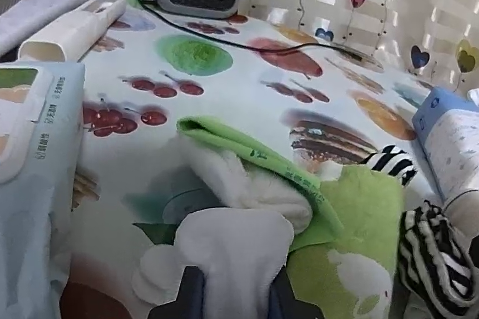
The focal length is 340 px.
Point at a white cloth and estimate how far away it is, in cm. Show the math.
Position in the image: (237, 182)
Opposite edges: (182, 154), (310, 221)
Size in the image = √((310 − 182)² + (221 − 154)²) = 144 px
Real size ≈ 6.5 cm
Depth = focal length × real size ÷ size in the image = 340 × 6.5 ÷ 144 = 15.3 cm
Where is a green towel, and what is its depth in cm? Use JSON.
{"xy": [345, 275], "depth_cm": 14.4}
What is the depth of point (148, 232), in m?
0.178
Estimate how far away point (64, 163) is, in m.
0.127
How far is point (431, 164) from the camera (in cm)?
29.7
